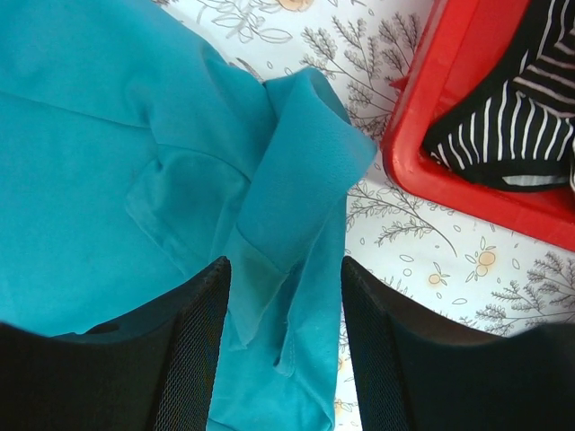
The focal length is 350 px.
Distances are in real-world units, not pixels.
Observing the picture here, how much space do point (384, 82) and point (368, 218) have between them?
0.093 meters

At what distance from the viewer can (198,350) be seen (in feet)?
0.314

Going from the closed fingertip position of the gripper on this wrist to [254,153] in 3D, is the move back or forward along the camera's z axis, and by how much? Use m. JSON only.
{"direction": "forward", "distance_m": 0.061}

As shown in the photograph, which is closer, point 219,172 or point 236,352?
point 219,172

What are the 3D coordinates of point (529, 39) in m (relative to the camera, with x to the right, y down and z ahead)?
(0.155, -0.116, 0.224)

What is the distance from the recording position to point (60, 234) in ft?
0.800

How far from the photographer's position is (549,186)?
9.65 inches

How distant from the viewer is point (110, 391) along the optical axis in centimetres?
5.6

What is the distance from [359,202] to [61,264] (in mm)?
217

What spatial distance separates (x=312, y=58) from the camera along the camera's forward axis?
0.747 ft

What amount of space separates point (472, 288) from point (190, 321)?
248mm

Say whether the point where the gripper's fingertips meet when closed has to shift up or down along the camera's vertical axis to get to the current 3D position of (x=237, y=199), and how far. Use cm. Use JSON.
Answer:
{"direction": "up", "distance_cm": 3.1}

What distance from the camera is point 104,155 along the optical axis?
23.3cm

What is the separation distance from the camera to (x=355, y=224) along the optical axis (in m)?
0.254

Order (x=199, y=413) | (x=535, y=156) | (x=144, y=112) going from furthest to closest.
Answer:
1. (x=535, y=156)
2. (x=144, y=112)
3. (x=199, y=413)

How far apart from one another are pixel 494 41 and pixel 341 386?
27.3cm

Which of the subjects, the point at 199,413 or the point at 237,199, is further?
the point at 237,199

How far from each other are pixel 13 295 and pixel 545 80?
1.261 ft

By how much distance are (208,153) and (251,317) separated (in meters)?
0.099

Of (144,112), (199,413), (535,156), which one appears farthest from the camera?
(535,156)

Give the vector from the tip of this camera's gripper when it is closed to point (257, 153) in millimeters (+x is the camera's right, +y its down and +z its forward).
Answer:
(-17, -58, 61)

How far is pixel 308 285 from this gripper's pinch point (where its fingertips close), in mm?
96

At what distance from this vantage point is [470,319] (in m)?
0.276

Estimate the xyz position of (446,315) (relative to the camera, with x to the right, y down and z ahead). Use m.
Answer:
(0.124, 0.075, 0.275)

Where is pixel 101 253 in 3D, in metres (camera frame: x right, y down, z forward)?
(-0.132, 0.024, 0.248)

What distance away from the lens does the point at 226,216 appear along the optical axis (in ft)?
0.721
